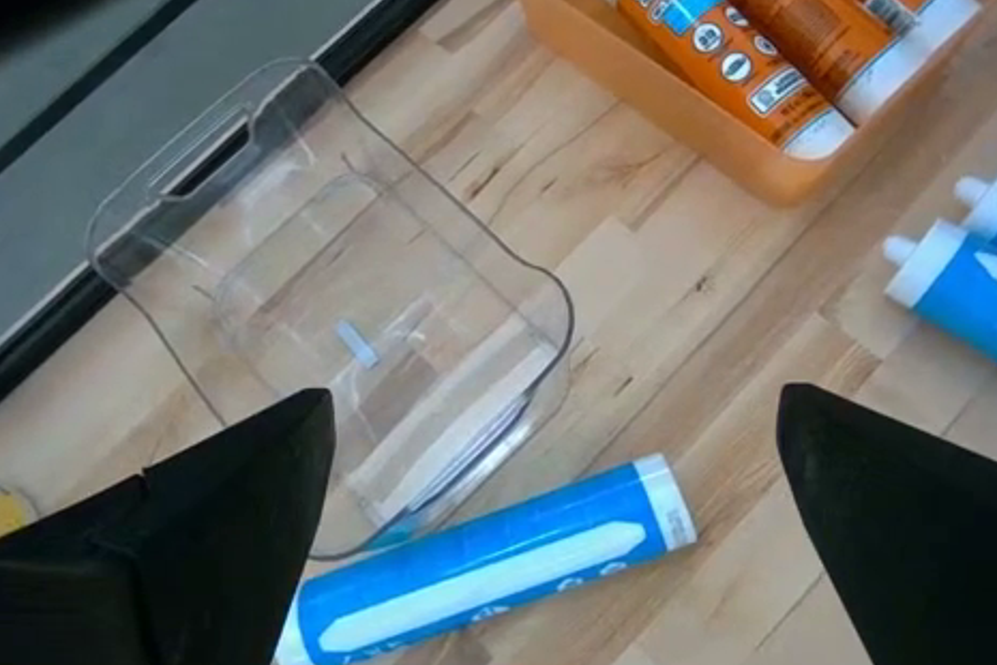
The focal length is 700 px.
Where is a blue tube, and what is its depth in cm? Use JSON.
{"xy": [601, 526], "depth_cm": 33.6}
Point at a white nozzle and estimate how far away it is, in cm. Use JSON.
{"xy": [972, 187], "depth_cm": 36.6}
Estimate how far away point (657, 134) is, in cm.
46.3
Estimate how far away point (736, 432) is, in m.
0.39
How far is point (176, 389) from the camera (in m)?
0.46
